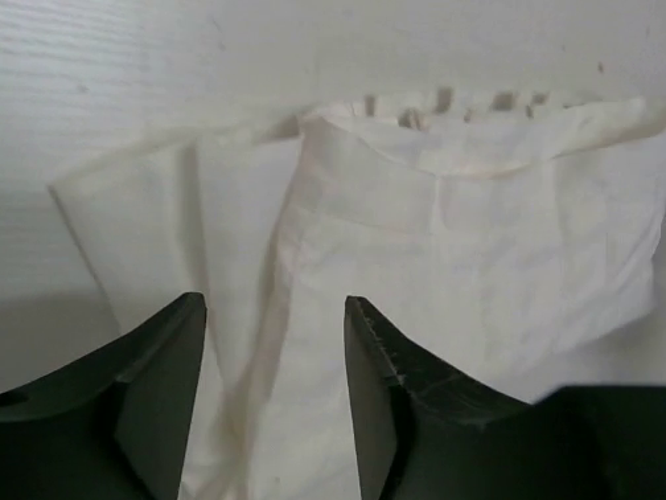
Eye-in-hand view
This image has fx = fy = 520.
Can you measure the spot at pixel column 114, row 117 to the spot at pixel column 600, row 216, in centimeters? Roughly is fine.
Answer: Around 36 centimeters.
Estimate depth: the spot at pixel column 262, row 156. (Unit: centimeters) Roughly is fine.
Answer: Around 23 centimeters.
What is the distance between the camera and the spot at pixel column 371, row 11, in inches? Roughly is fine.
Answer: Around 10 inches.
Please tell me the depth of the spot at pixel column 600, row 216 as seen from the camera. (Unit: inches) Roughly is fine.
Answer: Around 16 inches.
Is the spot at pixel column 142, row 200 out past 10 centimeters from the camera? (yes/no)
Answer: Yes.
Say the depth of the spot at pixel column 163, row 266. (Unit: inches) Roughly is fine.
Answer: Around 8 inches.
